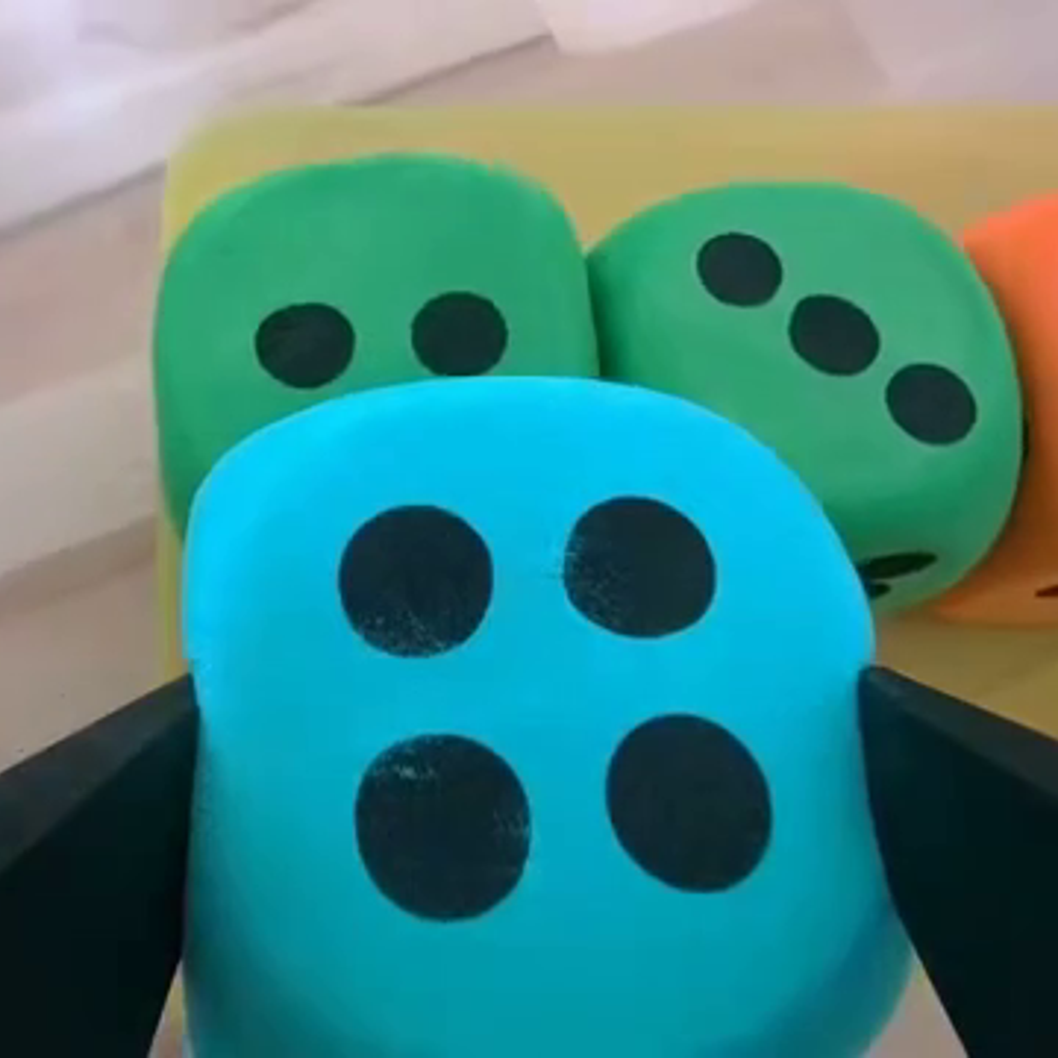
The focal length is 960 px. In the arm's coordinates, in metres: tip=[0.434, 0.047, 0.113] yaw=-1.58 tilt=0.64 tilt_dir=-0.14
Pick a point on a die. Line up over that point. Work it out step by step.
Die: at (518, 733)
Going straight down, the gripper lands at: (543, 702)
Gap right in the picture ~ -0.005 m
Gap up in the picture ~ -0.005 m
Picture right, in the arm's axes = (cos(yaw), sin(yaw)) = (cos(-1.58), sin(-1.58)) = (-0.009, -1.000)
Picture up, in the arm's axes = (-sin(yaw), cos(yaw)) = (1.000, -0.009)
Move = gap right * picture right + gap up * picture up = -0.005 * (-0.009, -1.000) + (-0.005) * (1.000, -0.009) = (-0.005, 0.005) m
Target = tip + move = (0.434, 0.047) + (-0.005, 0.005) = (0.429, 0.052) m
Length of the move = sqrt((-0.005)**2 + 0.005**2) = 0.007 m
Lined up before the move (within 0.02 m)? 0.007 < 0.02, so yes
